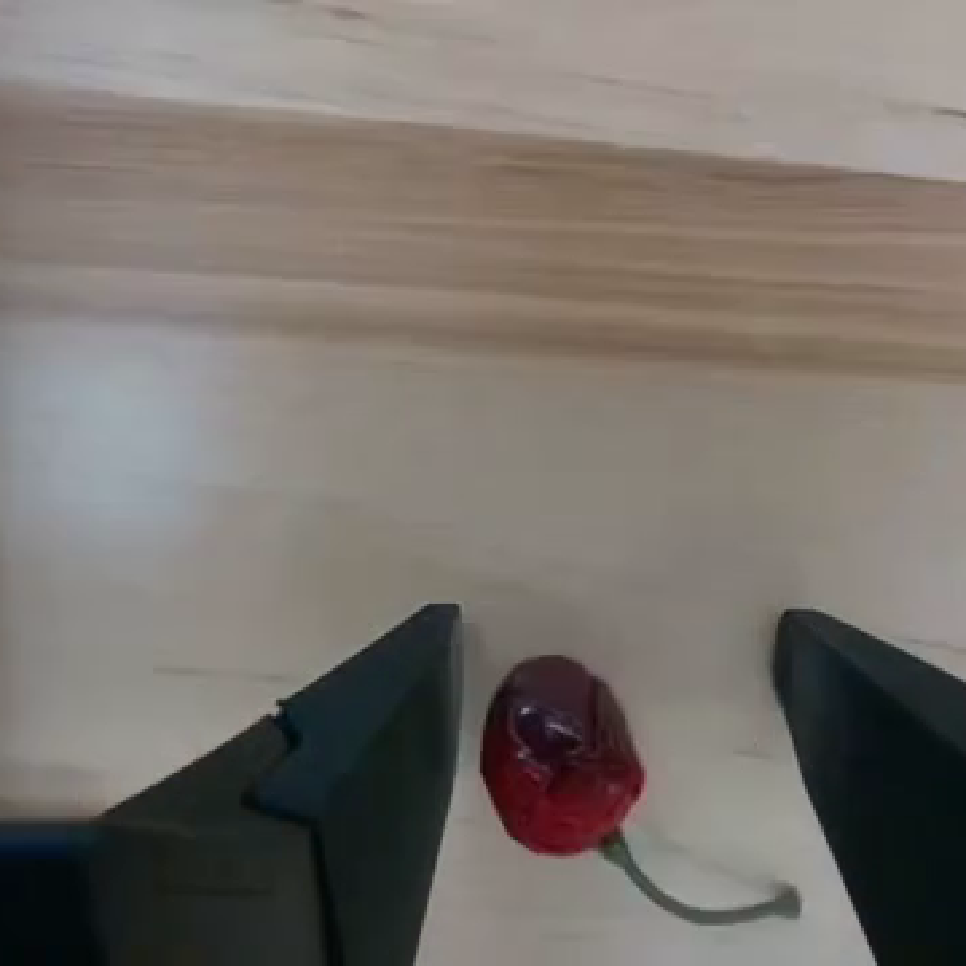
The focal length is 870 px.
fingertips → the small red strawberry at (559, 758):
1.6 cm
